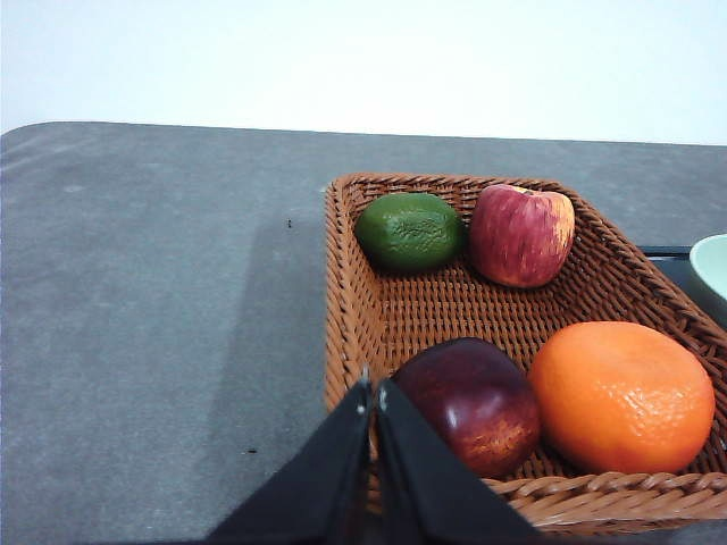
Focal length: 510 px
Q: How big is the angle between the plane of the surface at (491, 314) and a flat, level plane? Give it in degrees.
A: 1
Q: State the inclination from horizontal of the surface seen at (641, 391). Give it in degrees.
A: 23
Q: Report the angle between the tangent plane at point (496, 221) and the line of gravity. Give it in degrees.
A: 23
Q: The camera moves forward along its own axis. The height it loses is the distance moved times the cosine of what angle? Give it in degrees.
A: 58
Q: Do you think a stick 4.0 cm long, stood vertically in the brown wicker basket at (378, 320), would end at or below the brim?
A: yes
